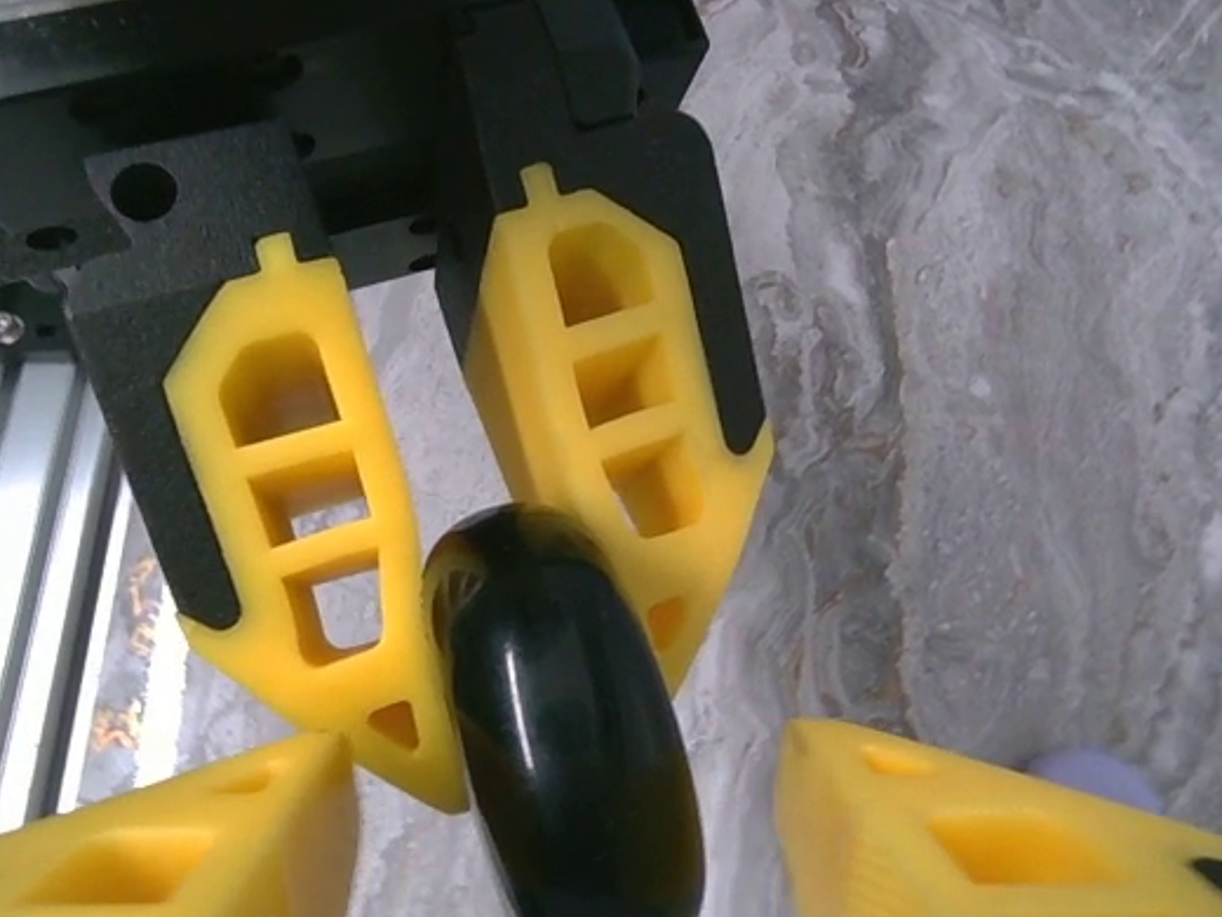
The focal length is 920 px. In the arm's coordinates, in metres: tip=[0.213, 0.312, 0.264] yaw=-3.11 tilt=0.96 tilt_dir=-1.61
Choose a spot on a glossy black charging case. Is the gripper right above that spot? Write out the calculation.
Glossy black charging case: pixel (567, 821)
Going straight down, the gripper lands at: (568, 768)
Error right in the image: about -0.001 m
Error up in the image: about -0.006 m
Image right, in the arm's axes = (cos(yaw), sin(yaw)) = (cos(-3.11), sin(-3.11)) = (-1.000, -0.032)
Image up, in the arm's axes = (-sin(yaw), cos(yaw)) = (0.032, -1.000)
Move = error right * image right + error up * image up = -0.001 * (-1.000, -0.032) + (-0.006) * (0.032, -1.000) = (0.001, 0.006) m
New position = tip + move = (0.213, 0.312) + (0.001, 0.006) = (0.214, 0.318) m
Distance to move = sqrt(0.001^2 + 0.006^2) = 0.006 m
Lined up (within 0.02 m)? 0.006 < 0.02, so yes
